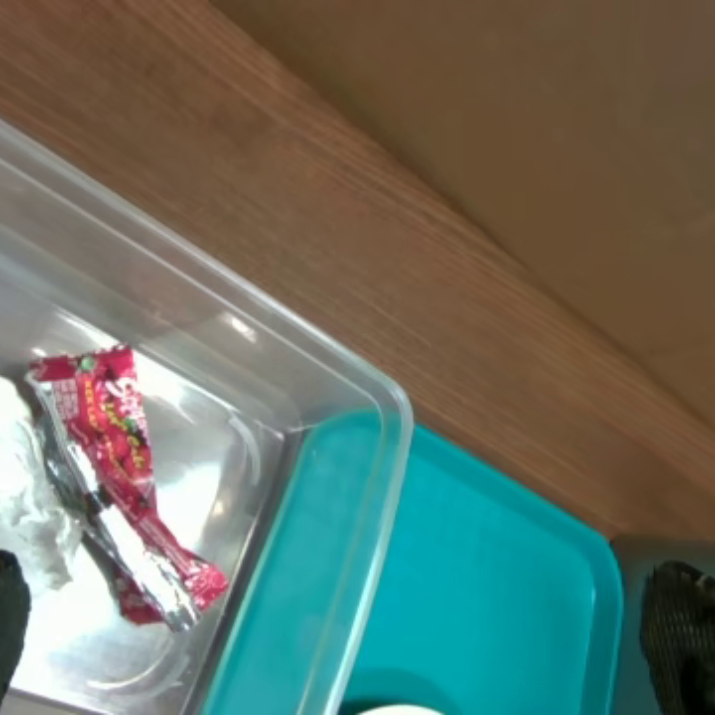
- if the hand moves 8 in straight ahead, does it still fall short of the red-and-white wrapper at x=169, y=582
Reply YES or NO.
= NO
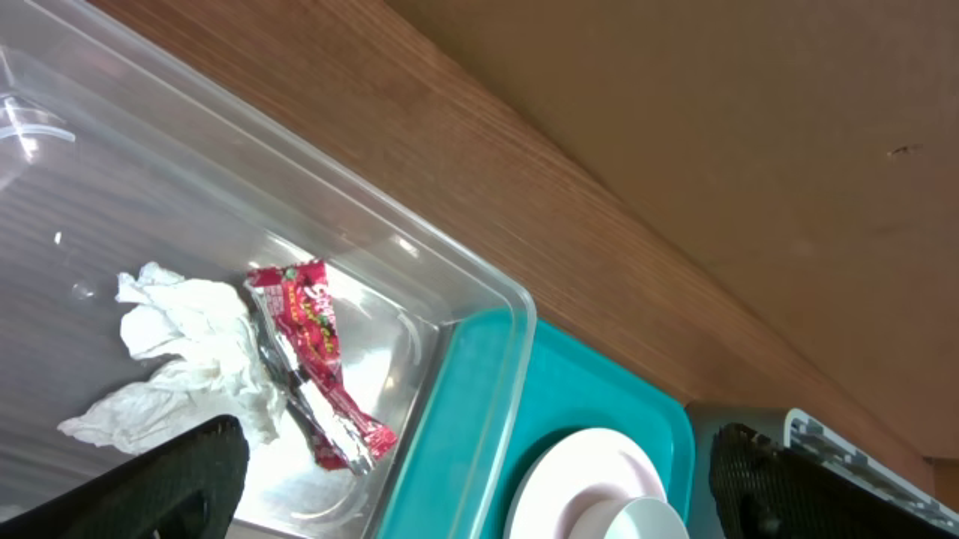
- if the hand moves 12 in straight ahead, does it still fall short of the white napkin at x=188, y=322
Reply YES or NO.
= NO
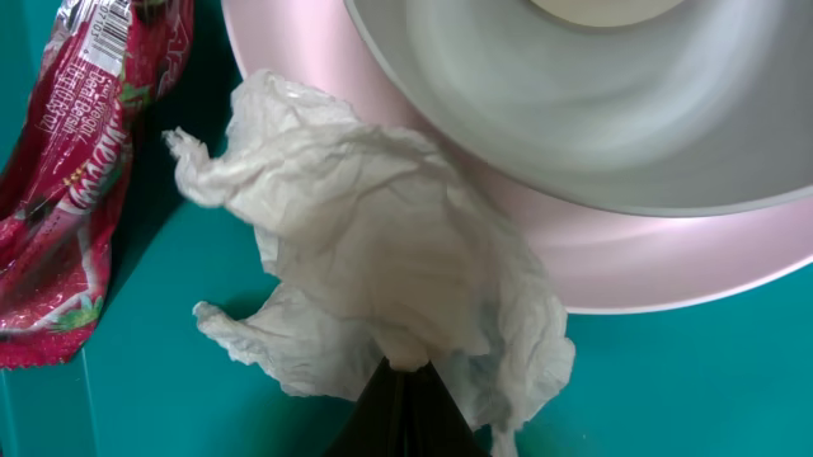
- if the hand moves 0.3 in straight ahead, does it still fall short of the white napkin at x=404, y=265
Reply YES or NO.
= YES
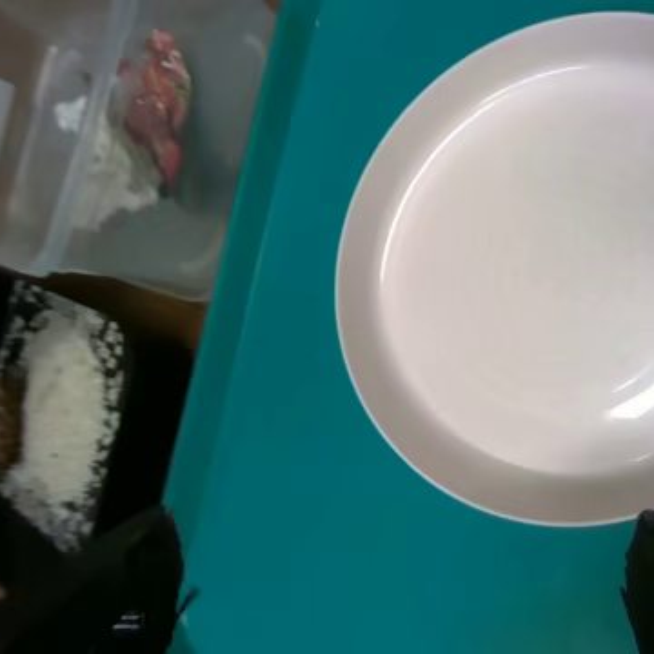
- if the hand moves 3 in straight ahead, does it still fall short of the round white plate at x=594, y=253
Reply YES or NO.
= YES
